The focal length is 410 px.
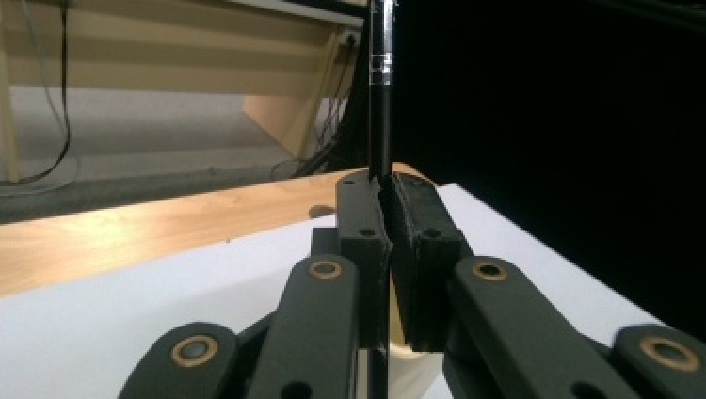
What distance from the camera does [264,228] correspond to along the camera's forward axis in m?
0.436

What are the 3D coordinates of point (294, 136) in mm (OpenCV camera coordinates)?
(-302, -325, 2103)

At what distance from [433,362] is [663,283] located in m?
0.942

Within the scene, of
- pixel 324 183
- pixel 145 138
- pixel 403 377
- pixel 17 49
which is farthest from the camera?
pixel 145 138

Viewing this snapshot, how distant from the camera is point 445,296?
8.3cm

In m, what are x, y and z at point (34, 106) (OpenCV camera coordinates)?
(-1.368, -0.401, 1.705)

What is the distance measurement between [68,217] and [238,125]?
1.970m

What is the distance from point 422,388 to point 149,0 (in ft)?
4.783

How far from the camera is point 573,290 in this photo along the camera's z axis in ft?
1.609

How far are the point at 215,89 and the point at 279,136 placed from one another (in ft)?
2.036

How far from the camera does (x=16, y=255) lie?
0.309 metres

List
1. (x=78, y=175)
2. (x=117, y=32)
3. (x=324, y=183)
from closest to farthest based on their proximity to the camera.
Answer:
(x=324, y=183)
(x=117, y=32)
(x=78, y=175)

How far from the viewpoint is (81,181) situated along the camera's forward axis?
4.809 feet

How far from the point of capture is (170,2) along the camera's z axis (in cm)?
132.2

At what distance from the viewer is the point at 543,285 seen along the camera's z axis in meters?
0.480

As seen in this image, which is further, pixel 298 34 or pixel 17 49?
pixel 298 34

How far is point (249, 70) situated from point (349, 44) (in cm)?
47.6

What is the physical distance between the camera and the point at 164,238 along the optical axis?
37.5 centimetres

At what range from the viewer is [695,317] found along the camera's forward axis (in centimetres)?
87.1

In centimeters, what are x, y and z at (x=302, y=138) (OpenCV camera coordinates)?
(-25.8, -30.8, 206.1)

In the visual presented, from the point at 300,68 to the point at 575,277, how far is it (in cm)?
153.0

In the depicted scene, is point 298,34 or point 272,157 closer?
point 298,34
